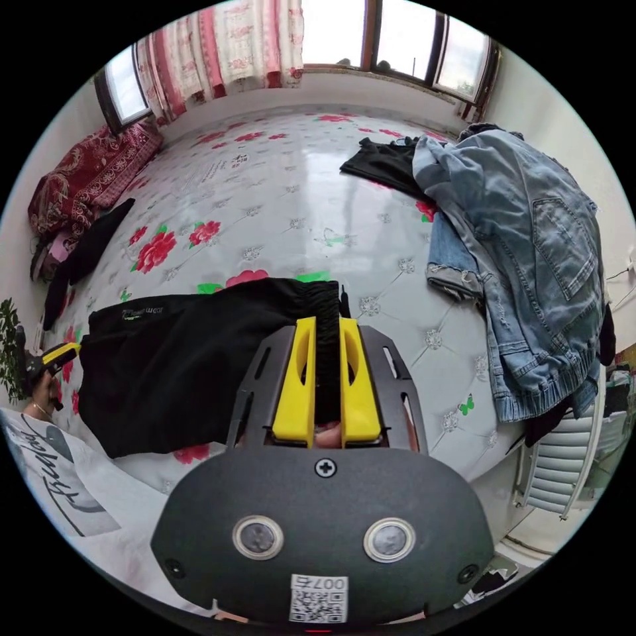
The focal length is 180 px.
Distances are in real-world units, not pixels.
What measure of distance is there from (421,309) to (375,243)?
0.513 ft

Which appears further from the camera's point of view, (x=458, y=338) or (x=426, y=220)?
(x=426, y=220)

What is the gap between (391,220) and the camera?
1.198ft

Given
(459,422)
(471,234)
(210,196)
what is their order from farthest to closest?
(210,196) → (471,234) → (459,422)

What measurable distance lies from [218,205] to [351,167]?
15.56 inches

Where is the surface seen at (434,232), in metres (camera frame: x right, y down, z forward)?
(0.262, -0.212, 0.347)

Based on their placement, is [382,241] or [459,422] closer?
[459,422]

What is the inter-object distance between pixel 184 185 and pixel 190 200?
0.553 feet

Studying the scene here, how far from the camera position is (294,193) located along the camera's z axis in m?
0.397

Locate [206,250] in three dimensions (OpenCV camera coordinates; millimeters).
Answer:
(-246, -163, 341)

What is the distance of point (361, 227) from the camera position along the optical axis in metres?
0.354

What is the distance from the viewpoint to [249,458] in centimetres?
4.6

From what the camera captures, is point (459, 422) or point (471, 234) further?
point (471, 234)

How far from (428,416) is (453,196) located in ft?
1.608

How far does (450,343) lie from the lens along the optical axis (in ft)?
0.897

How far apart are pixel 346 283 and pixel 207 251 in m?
0.301

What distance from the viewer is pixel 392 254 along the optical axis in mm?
330

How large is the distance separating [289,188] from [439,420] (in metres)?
0.599

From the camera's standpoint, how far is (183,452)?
0.211m

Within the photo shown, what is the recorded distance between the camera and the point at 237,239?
0.346m

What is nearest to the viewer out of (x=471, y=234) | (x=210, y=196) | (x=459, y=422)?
(x=459, y=422)

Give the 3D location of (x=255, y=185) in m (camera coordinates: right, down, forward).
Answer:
(-0.181, -0.392, 0.418)

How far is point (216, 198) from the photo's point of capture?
0.408 meters
